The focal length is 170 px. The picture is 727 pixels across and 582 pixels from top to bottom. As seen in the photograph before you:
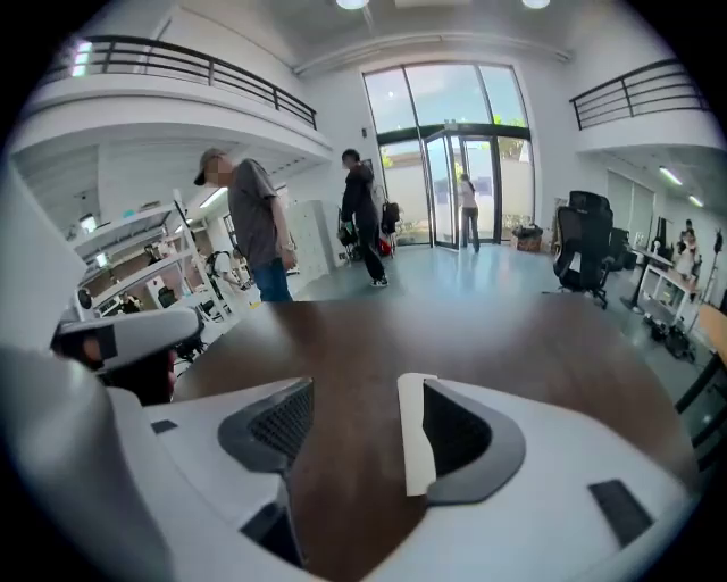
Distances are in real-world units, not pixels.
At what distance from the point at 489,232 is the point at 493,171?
56.77 inches

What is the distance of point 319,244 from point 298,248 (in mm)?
625

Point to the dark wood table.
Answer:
[477, 330]

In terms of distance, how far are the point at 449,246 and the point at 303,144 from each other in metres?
3.715

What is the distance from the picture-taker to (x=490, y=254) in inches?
117.58

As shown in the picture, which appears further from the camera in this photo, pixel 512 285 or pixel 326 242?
pixel 326 242

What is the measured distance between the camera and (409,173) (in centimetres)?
336.7

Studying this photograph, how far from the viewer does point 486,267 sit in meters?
2.481

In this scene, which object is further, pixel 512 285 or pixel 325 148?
pixel 325 148

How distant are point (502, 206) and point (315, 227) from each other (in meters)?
4.385

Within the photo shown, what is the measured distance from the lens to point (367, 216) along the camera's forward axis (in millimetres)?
1822

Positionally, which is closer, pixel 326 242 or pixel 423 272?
pixel 423 272

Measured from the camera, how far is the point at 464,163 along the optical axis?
2938mm

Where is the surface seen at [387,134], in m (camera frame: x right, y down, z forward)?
(0.445, -3.534, 2.982)

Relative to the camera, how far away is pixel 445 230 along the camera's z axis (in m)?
3.812

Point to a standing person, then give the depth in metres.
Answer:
(256,227), 0.845 metres

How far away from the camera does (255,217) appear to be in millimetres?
825

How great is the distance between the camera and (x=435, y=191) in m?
3.437

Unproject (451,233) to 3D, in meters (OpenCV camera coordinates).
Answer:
(1.985, -1.425, 3.707)
